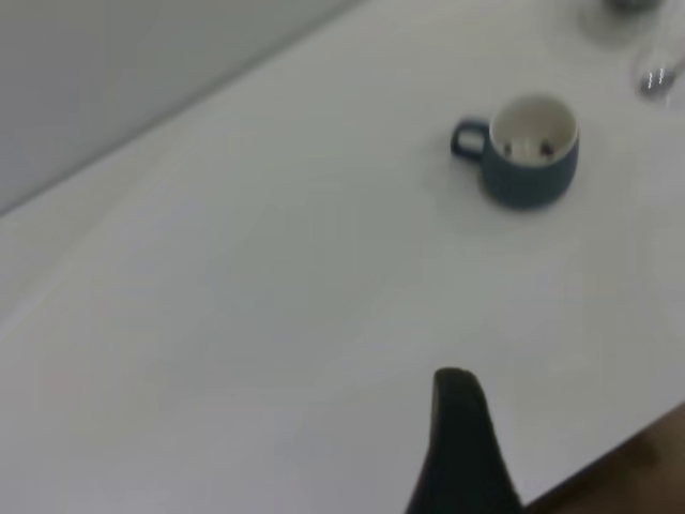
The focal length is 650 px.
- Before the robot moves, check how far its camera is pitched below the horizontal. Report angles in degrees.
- 65 degrees
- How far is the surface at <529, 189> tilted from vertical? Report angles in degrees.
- 3 degrees
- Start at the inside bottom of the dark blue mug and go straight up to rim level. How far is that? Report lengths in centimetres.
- 7.2 cm
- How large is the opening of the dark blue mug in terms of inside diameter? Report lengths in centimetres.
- 7.8 cm
